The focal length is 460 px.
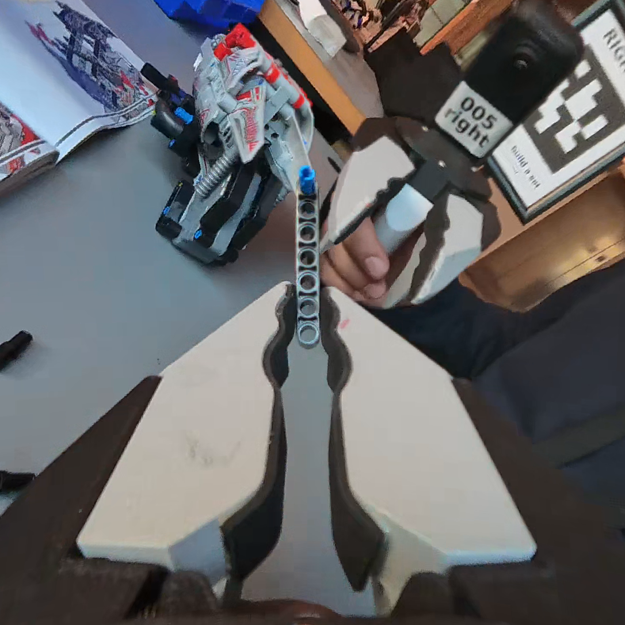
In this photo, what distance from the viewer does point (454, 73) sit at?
63.03 inches

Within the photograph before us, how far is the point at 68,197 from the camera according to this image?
213 millimetres

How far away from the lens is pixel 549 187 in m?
0.869

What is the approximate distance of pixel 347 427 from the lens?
83mm

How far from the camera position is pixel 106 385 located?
169mm

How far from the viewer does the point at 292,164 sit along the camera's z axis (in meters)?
0.261

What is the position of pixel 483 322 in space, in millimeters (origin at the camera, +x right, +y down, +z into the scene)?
(155, 10, 420)

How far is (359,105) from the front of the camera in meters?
0.793

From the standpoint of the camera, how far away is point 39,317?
16.4cm

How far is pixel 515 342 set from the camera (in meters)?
0.420
